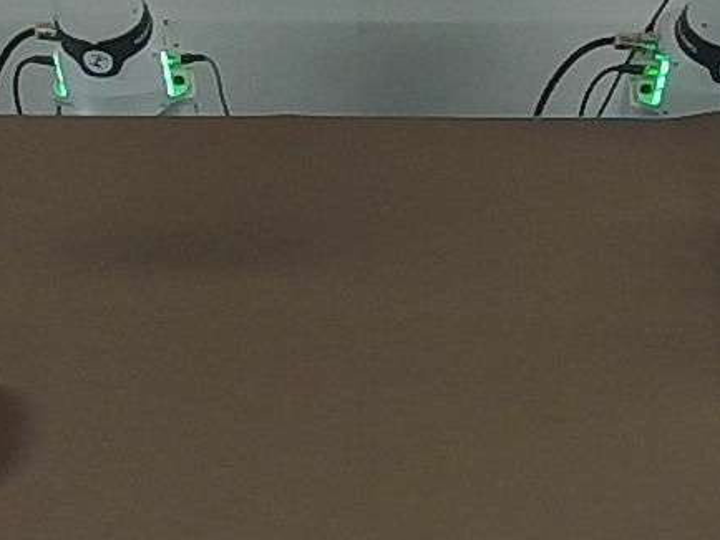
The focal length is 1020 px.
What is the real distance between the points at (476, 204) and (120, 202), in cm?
40.7
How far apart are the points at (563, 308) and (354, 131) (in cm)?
34.9
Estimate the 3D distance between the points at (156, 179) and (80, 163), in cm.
9.9
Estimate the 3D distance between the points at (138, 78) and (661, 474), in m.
0.833
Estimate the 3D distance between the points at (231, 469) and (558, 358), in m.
0.346
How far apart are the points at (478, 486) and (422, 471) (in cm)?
5.5
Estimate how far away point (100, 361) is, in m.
1.029
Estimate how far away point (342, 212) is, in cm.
115.2
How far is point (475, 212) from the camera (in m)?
1.155
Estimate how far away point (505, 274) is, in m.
1.105
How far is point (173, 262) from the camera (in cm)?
110.7
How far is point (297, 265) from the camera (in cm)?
110.5
